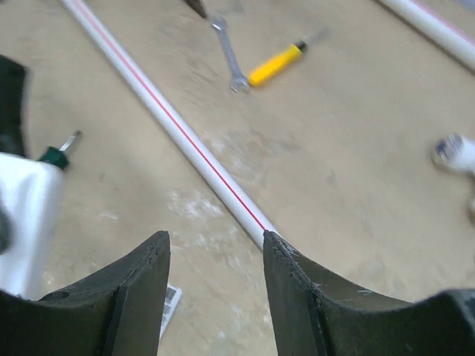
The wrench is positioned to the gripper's right.
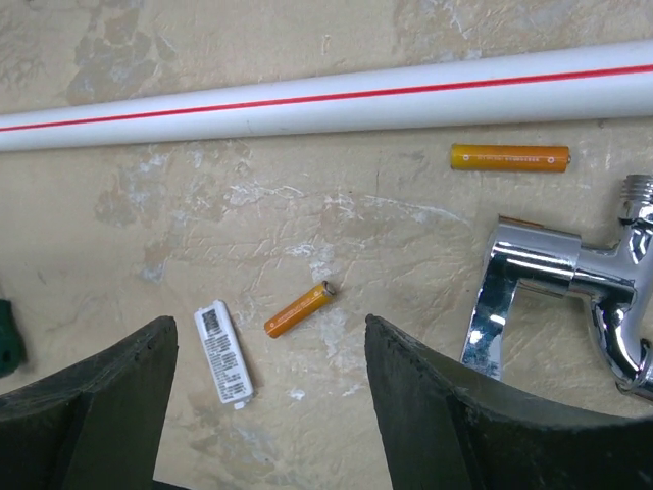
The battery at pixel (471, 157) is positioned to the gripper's right.
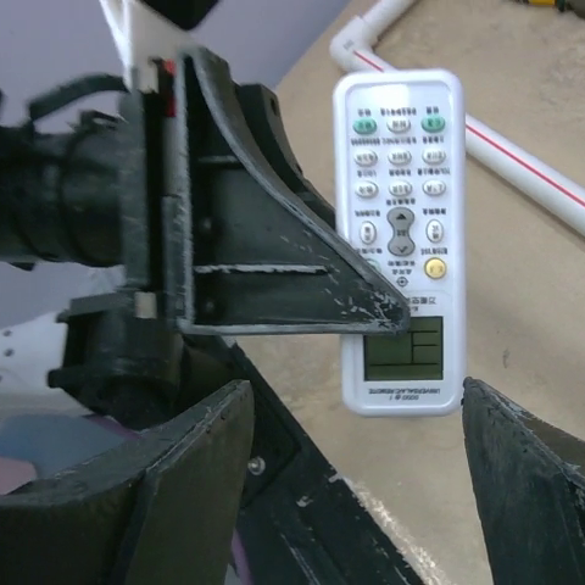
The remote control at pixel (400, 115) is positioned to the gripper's right.
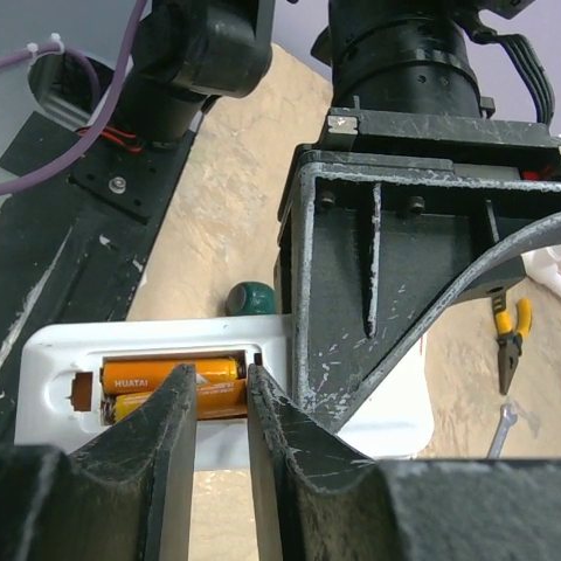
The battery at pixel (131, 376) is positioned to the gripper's left.
